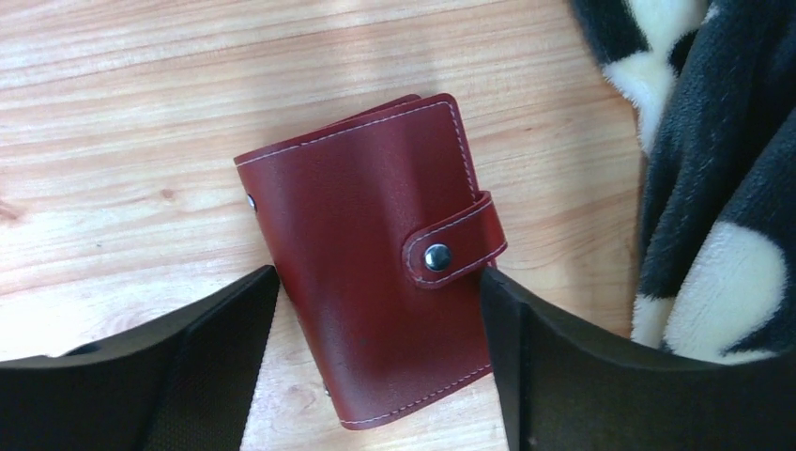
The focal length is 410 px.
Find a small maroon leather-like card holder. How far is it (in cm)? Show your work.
Location: (382, 229)
Endpoints: (341, 121), (444, 395)
Apparent size = sqrt((444 - 341)**2 + (395 - 121)**2) = 293 px
True size ~ 10.0 cm
Depth = focal length * true size / apparent size = 410 * 10.0 / 293 = 14.0 cm
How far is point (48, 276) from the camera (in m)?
0.144
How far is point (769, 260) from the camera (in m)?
0.123
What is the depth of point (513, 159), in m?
0.159
